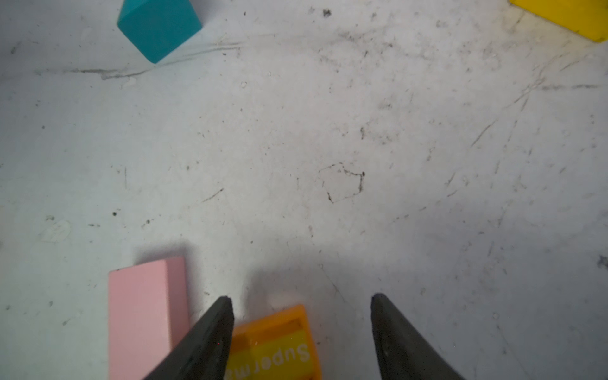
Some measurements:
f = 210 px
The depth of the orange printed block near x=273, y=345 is 3 in.
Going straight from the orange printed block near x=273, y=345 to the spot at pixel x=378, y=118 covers 5 in.
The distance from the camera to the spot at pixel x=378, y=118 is 5 in.
